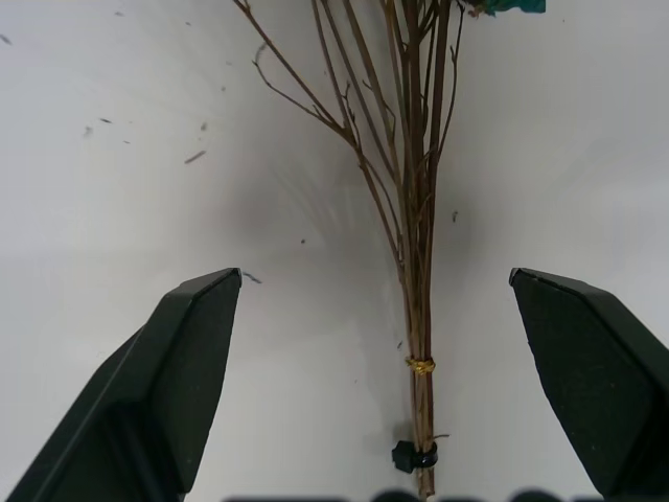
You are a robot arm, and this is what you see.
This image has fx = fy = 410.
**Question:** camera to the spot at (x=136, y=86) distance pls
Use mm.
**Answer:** 133 millimeters

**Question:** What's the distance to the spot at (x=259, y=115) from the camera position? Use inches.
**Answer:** 5.2 inches

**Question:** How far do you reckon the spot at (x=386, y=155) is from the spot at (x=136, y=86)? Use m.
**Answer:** 0.084 meters

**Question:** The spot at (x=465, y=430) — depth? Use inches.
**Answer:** 5.6 inches

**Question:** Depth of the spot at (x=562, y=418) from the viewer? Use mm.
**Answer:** 84 millimeters

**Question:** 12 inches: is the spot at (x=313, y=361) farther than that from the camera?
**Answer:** nope

